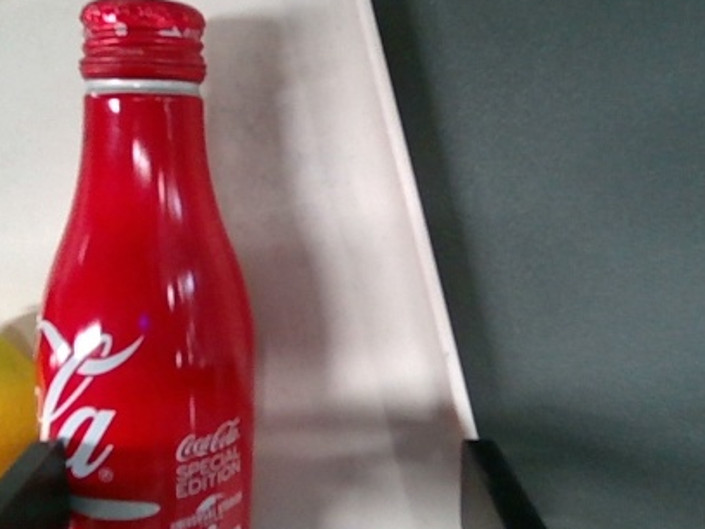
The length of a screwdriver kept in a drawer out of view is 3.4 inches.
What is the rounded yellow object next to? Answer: The rounded yellow object is next to the red bottle.
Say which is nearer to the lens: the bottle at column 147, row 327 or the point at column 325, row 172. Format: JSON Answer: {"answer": "bottle"}
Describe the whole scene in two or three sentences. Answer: A shiny red Coca-Cola special edition bottle with a red screw cap is on the left, against a pale surface with a raised edge. Part of a rounded yellow object peeks out at the left edge, and a plain dark grey-green surface fills the right side. Black gripper fingertips show along the lower part of the view.
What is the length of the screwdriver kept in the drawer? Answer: 3.4 inches
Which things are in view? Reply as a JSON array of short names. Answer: ["red bottle", "yellow rounded object", "pale surface with a raised edge", "dark grey-green surface", "black gripper fingertips"]
